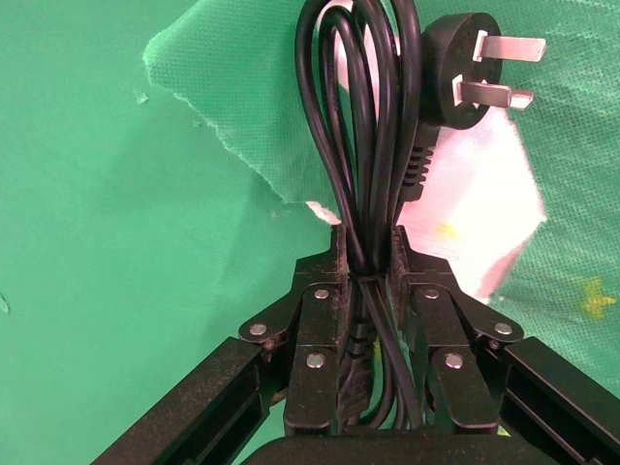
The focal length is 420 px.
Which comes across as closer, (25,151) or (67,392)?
(25,151)

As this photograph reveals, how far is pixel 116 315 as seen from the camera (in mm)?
264

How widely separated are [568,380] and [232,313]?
0.566 feet

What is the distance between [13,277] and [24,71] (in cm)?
13.5

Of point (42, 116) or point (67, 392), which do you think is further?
point (67, 392)

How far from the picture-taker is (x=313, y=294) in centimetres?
12.3

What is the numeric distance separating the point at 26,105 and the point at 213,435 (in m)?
0.24

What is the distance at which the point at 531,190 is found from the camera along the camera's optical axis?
0.15 meters

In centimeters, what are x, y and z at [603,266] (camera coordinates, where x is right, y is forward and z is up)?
(10.7, 14.4, -1.2)

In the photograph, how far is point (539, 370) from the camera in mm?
89

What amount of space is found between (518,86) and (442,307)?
0.283ft

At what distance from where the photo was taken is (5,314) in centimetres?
30.9

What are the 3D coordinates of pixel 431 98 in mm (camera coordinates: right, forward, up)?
(38, 128, 42)

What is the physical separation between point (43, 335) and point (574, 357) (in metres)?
0.32

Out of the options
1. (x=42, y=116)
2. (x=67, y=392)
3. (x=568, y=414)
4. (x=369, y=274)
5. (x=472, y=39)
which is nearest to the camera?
(x=568, y=414)

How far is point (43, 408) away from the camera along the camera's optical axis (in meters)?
0.32

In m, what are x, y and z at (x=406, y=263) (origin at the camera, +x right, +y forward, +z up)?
(0.032, 0.137, -0.010)

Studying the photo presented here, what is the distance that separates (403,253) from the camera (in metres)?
0.14

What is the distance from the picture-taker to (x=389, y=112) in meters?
0.13

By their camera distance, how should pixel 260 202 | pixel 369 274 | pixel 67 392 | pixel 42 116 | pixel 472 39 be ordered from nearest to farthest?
pixel 472 39, pixel 369 274, pixel 260 202, pixel 42 116, pixel 67 392

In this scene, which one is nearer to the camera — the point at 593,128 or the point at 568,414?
the point at 568,414

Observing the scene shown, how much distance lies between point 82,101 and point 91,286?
108 mm

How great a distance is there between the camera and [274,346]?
0.11 m
